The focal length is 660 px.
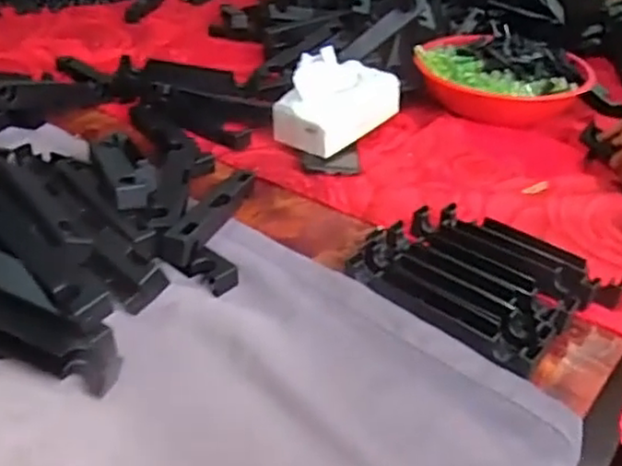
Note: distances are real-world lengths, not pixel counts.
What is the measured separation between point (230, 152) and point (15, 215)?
35.1 cm

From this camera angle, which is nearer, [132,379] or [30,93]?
[132,379]

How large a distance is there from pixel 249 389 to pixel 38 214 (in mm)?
268

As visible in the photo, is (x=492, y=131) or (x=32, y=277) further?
(x=492, y=131)

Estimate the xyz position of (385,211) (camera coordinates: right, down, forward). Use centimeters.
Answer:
(8.5, -2.5, 76.2)

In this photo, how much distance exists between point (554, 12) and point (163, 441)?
1094 millimetres

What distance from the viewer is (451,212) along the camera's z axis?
2.442ft

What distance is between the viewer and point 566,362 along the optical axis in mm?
587

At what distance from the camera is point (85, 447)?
1.657 ft

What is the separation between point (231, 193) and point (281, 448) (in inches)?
12.91

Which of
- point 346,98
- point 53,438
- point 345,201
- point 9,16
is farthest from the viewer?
point 9,16

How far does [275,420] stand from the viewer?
1.700ft

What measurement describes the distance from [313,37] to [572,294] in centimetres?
72.2

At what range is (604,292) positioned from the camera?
648 millimetres

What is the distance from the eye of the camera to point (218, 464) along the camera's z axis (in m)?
0.49

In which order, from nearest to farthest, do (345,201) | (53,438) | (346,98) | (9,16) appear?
(53,438) → (345,201) → (346,98) → (9,16)

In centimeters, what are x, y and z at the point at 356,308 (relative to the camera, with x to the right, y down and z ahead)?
(4.3, 7.1, 62.8)

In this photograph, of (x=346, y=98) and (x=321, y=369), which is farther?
(x=346, y=98)

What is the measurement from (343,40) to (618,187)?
0.53 meters

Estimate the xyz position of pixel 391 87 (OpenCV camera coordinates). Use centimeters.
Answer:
(11.3, -20.4, 93.5)

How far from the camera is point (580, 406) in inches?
21.41

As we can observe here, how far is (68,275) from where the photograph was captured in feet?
1.79

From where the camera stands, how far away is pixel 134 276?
0.59 m
